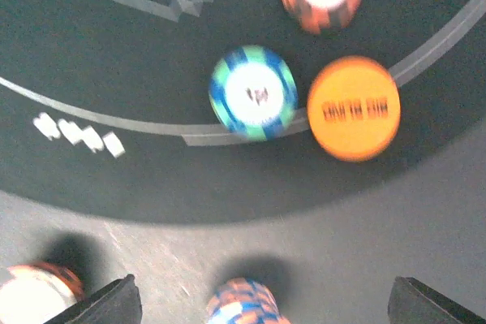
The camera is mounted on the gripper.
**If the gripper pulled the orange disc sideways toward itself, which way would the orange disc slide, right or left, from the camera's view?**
left

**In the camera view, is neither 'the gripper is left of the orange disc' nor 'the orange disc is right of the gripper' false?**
yes

